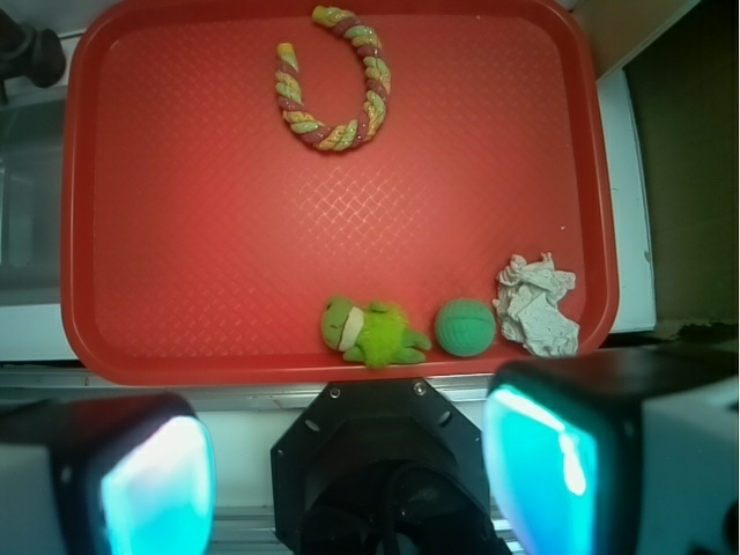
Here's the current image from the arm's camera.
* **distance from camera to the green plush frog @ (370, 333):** 25.1cm.
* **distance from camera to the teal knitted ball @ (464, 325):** 25.3cm.
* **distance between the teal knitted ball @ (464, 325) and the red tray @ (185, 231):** 21.0cm.
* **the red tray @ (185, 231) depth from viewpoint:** 27.9cm.
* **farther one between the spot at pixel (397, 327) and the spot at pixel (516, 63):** The spot at pixel (516, 63).
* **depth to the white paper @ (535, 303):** 25.0cm.
